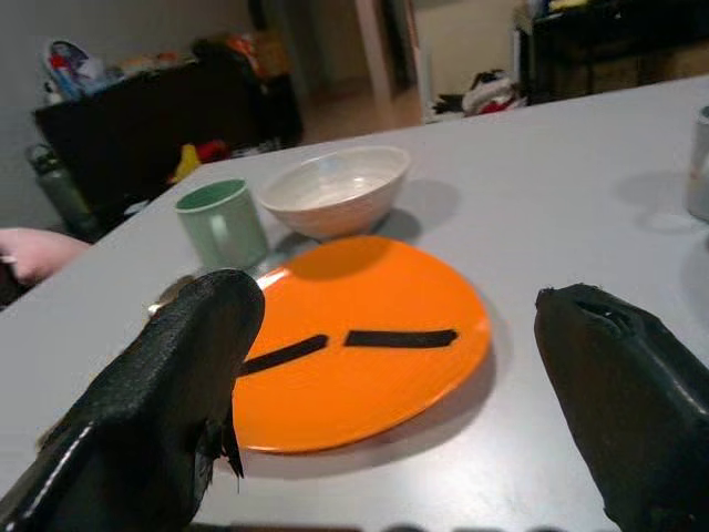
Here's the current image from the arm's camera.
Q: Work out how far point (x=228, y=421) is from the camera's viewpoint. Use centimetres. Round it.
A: approx. 9 cm
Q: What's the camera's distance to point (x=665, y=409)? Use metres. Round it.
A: approx. 0.06 m
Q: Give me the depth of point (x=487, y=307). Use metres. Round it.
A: approx. 0.32 m
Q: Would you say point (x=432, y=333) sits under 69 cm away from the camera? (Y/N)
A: Y
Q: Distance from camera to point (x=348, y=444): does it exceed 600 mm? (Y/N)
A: N
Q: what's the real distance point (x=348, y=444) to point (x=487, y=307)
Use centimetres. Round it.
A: approx. 15 cm
